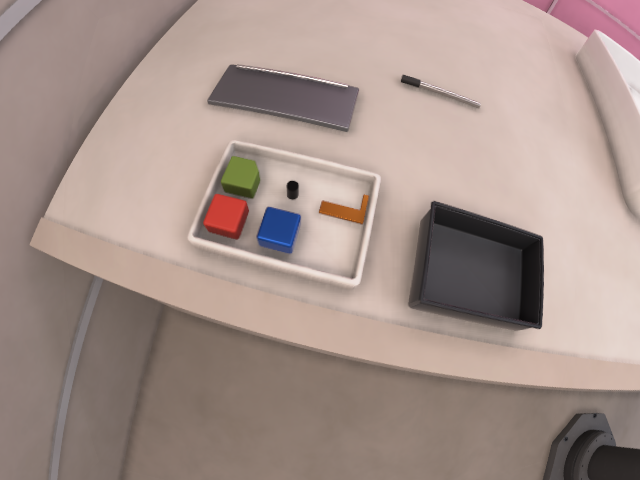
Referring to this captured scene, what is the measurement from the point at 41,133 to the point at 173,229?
31.9 cm

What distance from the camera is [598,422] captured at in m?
0.953

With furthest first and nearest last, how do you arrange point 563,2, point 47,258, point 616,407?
point 616,407 → point 563,2 → point 47,258

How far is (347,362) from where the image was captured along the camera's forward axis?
3.504ft

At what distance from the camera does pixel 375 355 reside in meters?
0.374

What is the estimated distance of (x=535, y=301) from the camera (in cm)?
37.3

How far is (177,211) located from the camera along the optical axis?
426 mm

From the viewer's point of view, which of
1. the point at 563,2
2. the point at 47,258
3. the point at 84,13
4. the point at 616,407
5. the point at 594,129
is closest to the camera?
the point at 84,13

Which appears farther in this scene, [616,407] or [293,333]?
[616,407]

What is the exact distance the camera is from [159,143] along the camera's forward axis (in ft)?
1.522

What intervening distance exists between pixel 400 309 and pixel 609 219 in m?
0.519

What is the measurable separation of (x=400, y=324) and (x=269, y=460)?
87.5cm

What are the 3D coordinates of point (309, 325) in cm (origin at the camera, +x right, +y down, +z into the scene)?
(-1.3, 10.2, 38.1)

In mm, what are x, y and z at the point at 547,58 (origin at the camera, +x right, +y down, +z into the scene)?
(645, -514, 669)

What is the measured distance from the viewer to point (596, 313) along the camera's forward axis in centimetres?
41.6

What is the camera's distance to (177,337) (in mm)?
1050

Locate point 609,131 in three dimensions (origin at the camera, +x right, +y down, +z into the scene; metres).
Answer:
(0.734, -0.275, 0.567)

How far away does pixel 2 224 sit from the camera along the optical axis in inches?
13.81

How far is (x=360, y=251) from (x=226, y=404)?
2.894 ft

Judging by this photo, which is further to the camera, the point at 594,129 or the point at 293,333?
the point at 594,129

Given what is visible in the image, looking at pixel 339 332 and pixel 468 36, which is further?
pixel 468 36

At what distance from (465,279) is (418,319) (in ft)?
0.292

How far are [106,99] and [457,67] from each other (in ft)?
2.422
